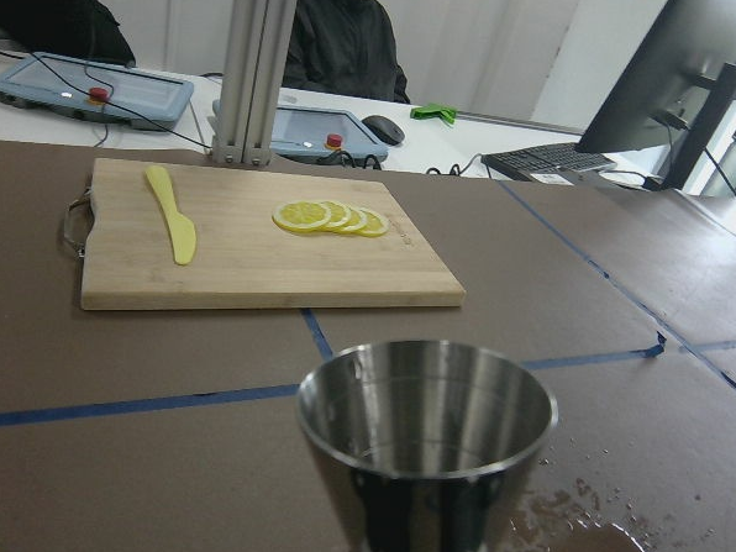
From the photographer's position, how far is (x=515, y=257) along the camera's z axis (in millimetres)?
678

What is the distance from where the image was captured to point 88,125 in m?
0.94

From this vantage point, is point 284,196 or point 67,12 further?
point 67,12

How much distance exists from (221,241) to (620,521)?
381 millimetres

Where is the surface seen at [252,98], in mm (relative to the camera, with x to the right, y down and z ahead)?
(-131, -201, 650)

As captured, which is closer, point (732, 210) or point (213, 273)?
point (213, 273)

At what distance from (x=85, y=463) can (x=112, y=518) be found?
0.131ft

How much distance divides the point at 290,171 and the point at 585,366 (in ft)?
1.34

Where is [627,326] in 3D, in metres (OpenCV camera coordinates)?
(0.274, 0.053, 0.604)

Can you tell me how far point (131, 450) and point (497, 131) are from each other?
4.502 feet

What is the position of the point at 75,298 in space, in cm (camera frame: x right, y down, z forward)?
(-22.0, 1.7, 43.4)

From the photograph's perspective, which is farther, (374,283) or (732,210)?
(732,210)

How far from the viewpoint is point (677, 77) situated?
1043 millimetres

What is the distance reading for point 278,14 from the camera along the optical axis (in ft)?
1.99

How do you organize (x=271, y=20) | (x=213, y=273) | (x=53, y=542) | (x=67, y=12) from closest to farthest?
(x=53, y=542), (x=213, y=273), (x=271, y=20), (x=67, y=12)

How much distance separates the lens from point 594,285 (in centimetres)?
66.7

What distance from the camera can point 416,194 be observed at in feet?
2.51

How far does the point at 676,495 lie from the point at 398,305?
0.26 m

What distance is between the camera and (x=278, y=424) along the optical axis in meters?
0.38

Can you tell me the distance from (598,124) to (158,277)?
0.82 meters

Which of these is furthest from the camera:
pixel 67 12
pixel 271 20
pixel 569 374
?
pixel 67 12

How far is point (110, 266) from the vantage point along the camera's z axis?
0.45 m

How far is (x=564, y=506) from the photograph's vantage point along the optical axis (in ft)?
1.24
